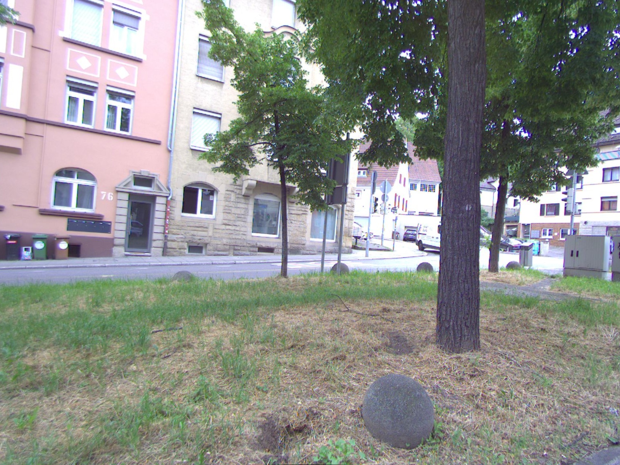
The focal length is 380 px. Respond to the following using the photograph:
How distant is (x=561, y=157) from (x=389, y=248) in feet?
50.1

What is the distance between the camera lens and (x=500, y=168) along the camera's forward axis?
1097 cm

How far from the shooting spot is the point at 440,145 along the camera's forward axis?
4.15m

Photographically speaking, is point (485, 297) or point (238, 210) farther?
point (238, 210)

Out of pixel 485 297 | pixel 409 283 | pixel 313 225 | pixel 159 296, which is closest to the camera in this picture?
pixel 159 296

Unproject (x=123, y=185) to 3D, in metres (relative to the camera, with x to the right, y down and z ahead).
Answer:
(-7.75, -1.88, 15.88)

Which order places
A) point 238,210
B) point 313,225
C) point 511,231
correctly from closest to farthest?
point 238,210
point 313,225
point 511,231

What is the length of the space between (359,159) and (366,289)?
2.14 meters

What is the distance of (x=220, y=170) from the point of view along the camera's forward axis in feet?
26.0

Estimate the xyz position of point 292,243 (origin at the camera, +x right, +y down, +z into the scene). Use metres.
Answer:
(-0.92, 0.56, 19.84)

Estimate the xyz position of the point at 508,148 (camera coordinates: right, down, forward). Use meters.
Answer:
(5.75, -2.33, 11.02)

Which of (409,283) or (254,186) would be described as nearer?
(409,283)

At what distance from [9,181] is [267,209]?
10.5 meters

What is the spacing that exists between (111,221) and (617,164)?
4792 cm

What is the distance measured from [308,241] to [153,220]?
7762 millimetres

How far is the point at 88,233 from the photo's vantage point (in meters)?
15.4

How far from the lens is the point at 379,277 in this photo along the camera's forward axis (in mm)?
9187

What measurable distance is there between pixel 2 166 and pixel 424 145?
15.3 meters

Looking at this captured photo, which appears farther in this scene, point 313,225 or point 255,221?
point 313,225

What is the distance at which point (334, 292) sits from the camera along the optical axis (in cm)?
627

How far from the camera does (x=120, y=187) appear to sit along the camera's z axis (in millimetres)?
15827

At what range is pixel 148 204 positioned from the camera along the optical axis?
16703 millimetres

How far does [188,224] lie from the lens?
1732cm
